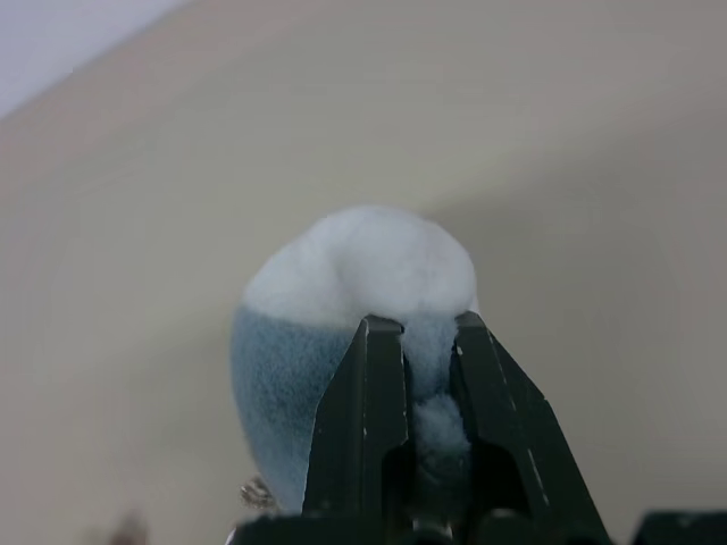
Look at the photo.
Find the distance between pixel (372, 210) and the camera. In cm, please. The camera is 10.1 cm from pixel (372, 210).
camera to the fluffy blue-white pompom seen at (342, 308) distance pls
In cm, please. About 9.4 cm.
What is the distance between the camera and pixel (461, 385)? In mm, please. Maybe 71 mm.
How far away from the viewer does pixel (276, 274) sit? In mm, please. Its depth is about 106 mm.
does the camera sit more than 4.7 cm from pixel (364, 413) Yes.
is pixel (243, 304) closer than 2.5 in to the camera No.
